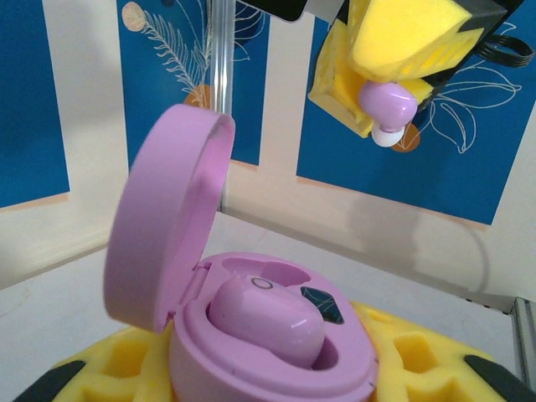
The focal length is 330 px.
Q: If one arm comes in from the left edge of the photo and another from the right, which arm is nearer to the lid, right or left?
A: Left.
Q: Suppose you stand behind the camera facing the same way. Which shoulder, left or right, is the lid closer to?
A: Left.
Q: If this photo were converted to a disparity image with closer points shown lighter, which would be darker, the earbud at pixel column 388, row 102 or the lid?
A: The earbud.
Q: Suppose the image is mirrored across its vertical midline. Is the earbud at pixel column 388, row 102 then right or left of centre?
A: Left.
Q: Pushing the charging case at pixel column 159, row 284 leftward: does that bring it nearer the image centre?
A: No.
